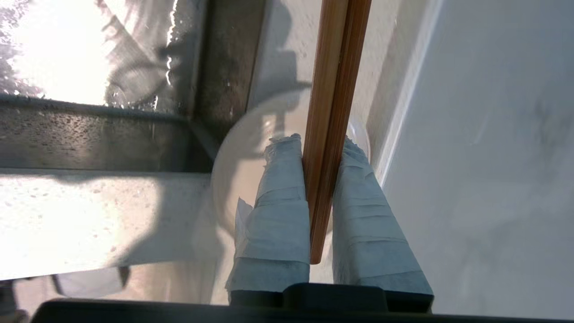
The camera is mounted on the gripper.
Operator: What distance separates the spot at pixel (254, 156) from the camera in cm? Just the number.
Robot: 31.9
Operator: How far is the spot at pixel (364, 80) from me, looking through this camera in cm? Just the number.
Robot: 35.9
Operator: Not the pixel distance, the real one: how far is the spot at pixel (254, 156) from the spot at pixel (364, 80) in cm? Just the number.
Robot: 16.8
